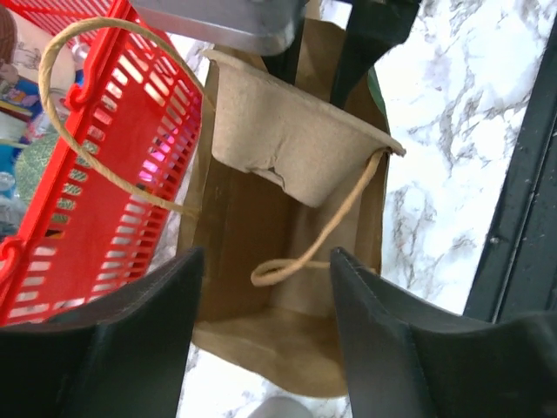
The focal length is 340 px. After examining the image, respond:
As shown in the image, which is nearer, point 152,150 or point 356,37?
point 356,37

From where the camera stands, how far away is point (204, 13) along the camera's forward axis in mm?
75

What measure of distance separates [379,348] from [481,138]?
45.1 cm

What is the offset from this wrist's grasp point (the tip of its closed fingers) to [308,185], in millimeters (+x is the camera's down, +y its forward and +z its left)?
(-32, 9, -19)

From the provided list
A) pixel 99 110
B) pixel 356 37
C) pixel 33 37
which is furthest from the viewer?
pixel 33 37

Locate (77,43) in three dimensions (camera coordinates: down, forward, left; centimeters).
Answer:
(-24.9, 49.5, 29.8)

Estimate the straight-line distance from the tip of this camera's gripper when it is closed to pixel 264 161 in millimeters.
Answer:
46

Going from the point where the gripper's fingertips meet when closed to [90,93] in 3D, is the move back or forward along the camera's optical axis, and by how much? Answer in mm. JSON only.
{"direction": "forward", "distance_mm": 158}

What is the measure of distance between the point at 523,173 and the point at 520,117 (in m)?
0.07

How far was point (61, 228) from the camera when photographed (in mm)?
341

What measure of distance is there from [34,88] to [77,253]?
24.2 cm

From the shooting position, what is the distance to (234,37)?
0.08 metres

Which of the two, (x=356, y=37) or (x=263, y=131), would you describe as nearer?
(x=356, y=37)

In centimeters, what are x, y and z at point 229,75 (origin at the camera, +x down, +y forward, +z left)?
(-5.8, 14.4, 2.2)

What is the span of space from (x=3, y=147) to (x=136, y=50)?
280 mm

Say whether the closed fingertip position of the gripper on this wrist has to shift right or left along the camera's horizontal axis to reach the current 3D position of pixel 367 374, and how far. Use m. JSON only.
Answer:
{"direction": "right", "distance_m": 0.028}

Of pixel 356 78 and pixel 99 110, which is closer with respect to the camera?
pixel 356 78

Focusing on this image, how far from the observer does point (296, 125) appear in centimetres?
14.6

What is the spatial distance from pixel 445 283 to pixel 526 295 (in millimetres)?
88

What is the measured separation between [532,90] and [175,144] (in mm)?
479

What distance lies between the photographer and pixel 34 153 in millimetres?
411

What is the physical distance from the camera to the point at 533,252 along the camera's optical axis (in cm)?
39.7

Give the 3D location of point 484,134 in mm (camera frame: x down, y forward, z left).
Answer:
(-101, 436, -263)

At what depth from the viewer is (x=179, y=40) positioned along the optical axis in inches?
23.75

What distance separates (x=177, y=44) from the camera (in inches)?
23.74

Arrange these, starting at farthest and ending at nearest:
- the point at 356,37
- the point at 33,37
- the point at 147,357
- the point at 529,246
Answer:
the point at 33,37, the point at 529,246, the point at 356,37, the point at 147,357

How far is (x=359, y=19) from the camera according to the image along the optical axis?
11.7cm
